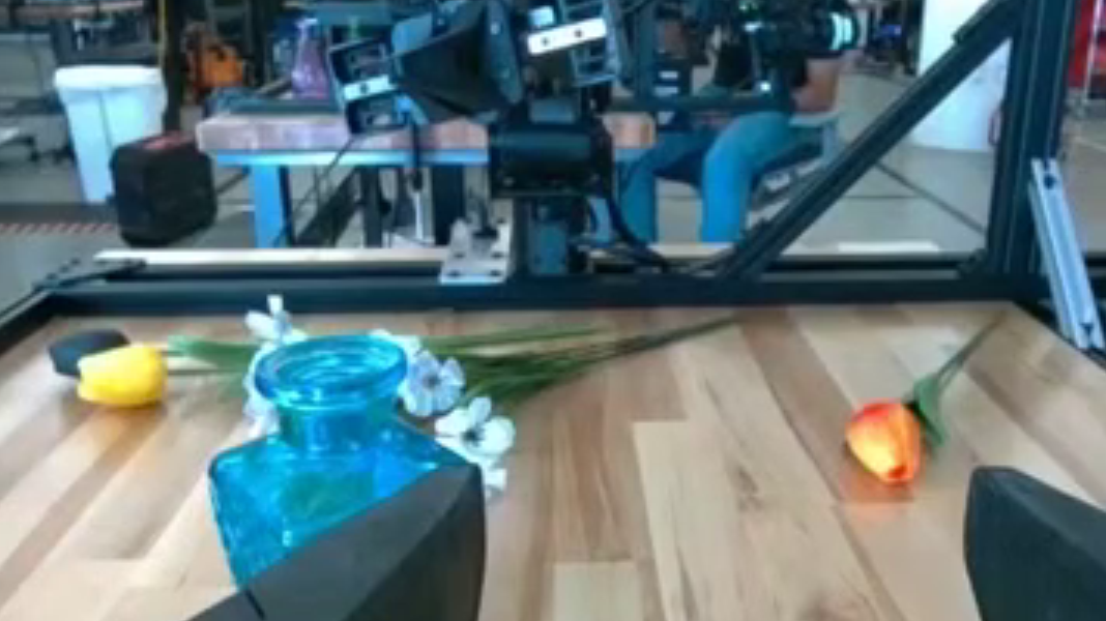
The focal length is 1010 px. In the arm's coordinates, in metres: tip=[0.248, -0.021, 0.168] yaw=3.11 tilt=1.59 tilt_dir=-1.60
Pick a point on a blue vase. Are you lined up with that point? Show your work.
Blue vase: at (324, 442)
Where the gripper would land if lowered vertically: below the image
Gap right in the image ≈ -0.109 m
Gap up in the image ≈ 0.183 m
Image right, in the arm's axes = (cos(yaw), sin(yaw)) = (cos(3.11), sin(3.11)) = (-1.000, 0.032)
Image up, in the arm's axes = (-sin(yaw), cos(yaw)) = (-0.032, -1.000)
Move = gap right × image right + gap up × image up = -0.109 × (-1.000, 0.032) + 0.183 × (-0.032, -1.000) = (0.103, -0.186) m
Target = tip + move = (0.248, -0.021) + (0.103, -0.186) = (0.351, -0.207) m
Length of the move = √(0.103² + (-0.186)²) = 0.213 m
Lined up (within 0.02 m)? 0.213 ≥ 0.02, so no
